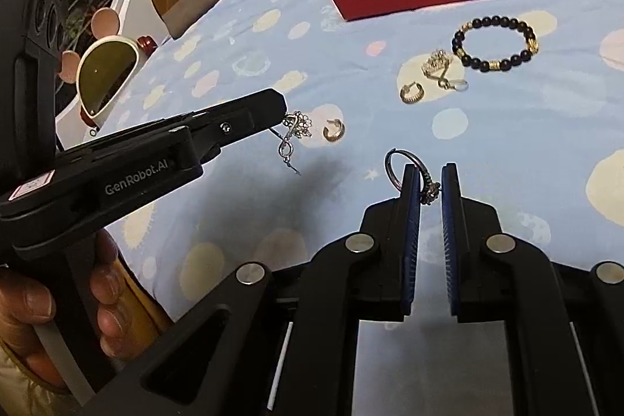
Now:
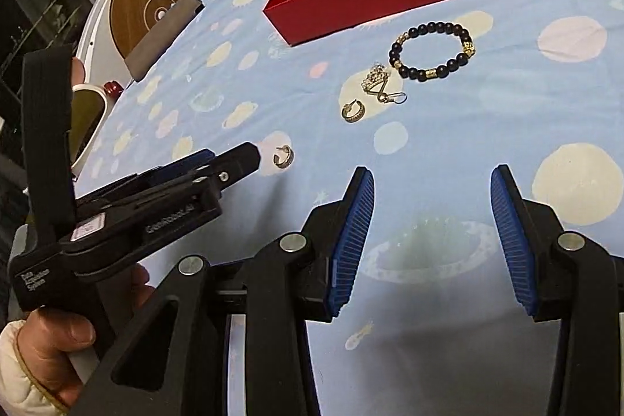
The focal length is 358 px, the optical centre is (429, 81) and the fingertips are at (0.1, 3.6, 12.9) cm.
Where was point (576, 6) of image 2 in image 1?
out of view
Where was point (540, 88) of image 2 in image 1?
[600, 93]
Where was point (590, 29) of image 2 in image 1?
out of view
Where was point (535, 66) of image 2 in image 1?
[596, 72]
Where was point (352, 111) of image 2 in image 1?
[411, 93]
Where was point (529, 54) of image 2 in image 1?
[590, 59]
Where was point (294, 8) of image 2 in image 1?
out of view
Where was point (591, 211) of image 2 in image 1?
out of view
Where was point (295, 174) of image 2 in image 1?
[346, 148]
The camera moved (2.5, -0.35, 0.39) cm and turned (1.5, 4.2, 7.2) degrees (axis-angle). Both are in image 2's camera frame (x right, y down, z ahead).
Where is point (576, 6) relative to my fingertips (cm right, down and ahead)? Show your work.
Match in image 1: out of view, so can't triangulate
Estimated depth: about 24.6 cm
Right of the camera: about 10.9 cm
Down from the camera: about -5.5 cm
From the fingertips = (right, down, depth) - fingertips = (10.9, -5.5, 24.6) - (0.1, 3.6, 12.9) = (10.8, -9.1, 11.7) cm
Would closing now pinch that exact spot? no
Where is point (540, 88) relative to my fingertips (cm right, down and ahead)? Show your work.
Match in image 1: (600, 93)
Lens distortion: too large to triangulate
Estimated depth: about 21.2 cm
Right of the camera: about 6.8 cm
Down from the camera: about 0.4 cm
From the fingertips = (right, down, depth) - fingertips = (6.8, 0.4, 21.2) - (0.1, 3.6, 12.9) = (6.7, -3.2, 8.3) cm
Would closing now pinch that exact spot? no
